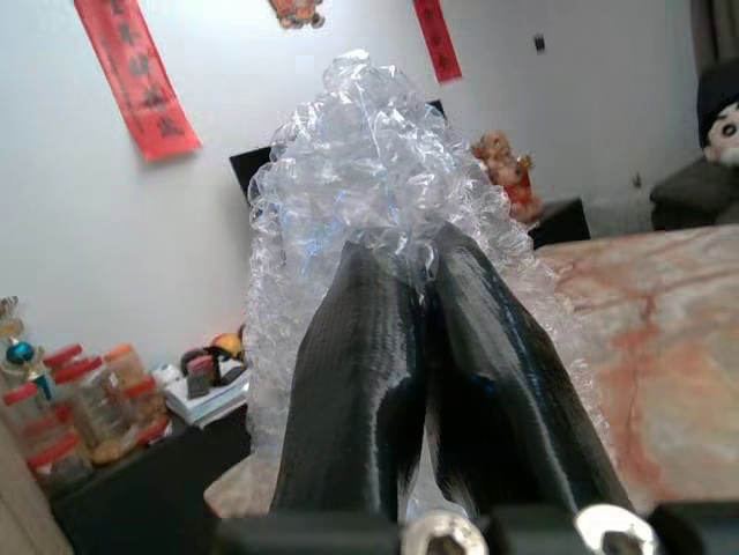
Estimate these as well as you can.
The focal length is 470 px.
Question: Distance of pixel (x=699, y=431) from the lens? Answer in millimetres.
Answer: About 382 millimetres

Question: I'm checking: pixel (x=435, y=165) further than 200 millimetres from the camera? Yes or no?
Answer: No

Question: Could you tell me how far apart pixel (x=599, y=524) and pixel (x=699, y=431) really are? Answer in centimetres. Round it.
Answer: About 41 centimetres

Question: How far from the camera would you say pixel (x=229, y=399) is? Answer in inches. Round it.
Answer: About 44 inches

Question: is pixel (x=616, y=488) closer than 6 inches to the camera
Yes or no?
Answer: Yes

